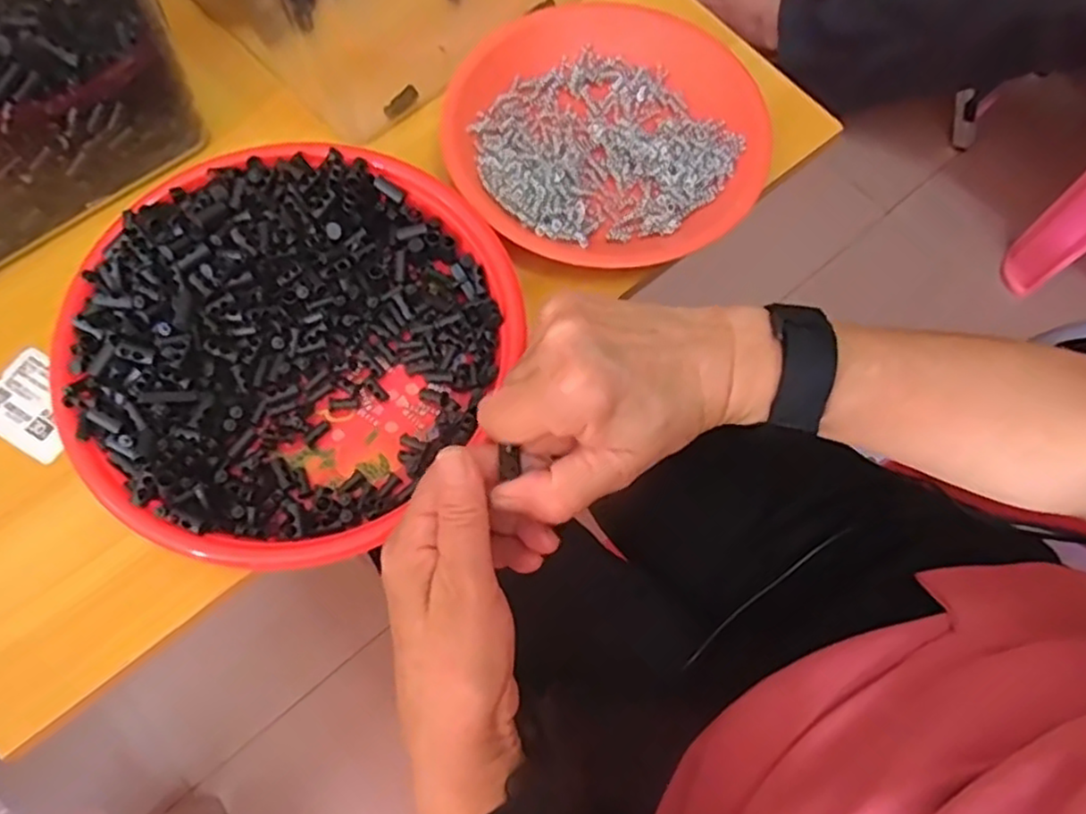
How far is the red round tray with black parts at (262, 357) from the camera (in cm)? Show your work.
Edges: (51, 348), (524, 348)
Physical size ≈ 25.4 cm
Size in pixels = 524 - 51 = 473 px
Focal length ≈ 700 px
Depth = focal length × physical size / size in pixels = 700 × 25.4 / 473 = 37.6 cm
